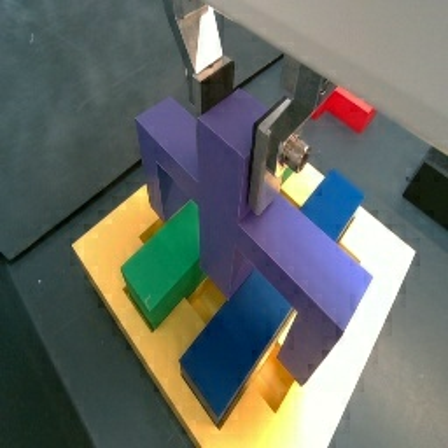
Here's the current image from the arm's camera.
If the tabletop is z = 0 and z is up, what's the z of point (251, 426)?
It's 53 mm up.
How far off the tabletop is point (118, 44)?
It's 88 mm up.
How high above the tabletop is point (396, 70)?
It's 234 mm up.
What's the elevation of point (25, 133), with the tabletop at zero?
Its height is 65 mm.
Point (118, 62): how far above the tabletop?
Its height is 78 mm.
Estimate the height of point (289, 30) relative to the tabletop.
It's 230 mm up.
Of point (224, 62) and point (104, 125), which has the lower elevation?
It's point (104, 125).
